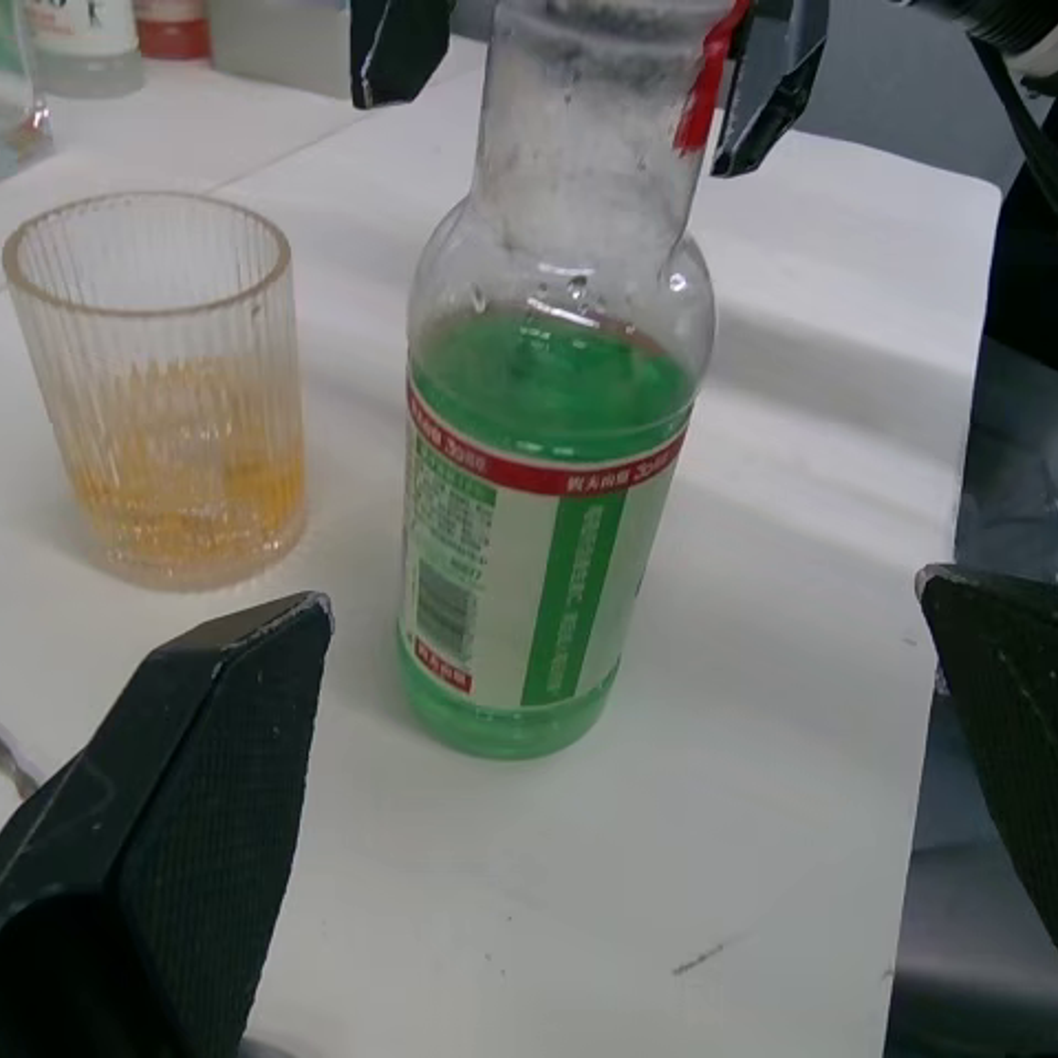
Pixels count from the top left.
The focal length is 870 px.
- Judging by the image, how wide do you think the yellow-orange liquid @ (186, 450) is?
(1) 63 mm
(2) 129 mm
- (1)
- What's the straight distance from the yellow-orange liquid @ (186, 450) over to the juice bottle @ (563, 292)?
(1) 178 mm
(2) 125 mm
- (2)
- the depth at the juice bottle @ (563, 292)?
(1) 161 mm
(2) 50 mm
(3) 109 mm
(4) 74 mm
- (1)
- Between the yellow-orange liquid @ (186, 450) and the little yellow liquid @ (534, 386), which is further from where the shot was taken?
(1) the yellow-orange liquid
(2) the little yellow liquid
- (1)
